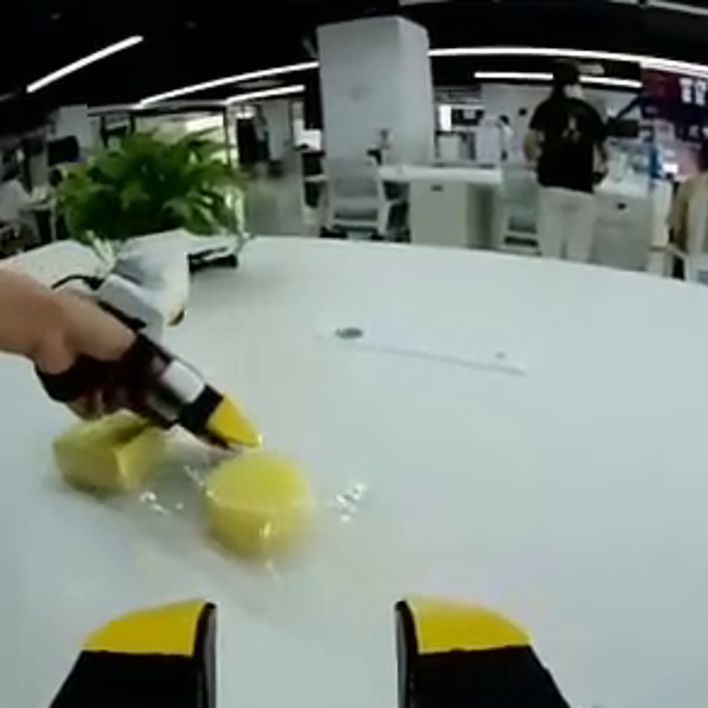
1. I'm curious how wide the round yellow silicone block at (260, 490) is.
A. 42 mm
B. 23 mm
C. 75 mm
C
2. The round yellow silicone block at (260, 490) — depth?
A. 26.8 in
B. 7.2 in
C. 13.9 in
C
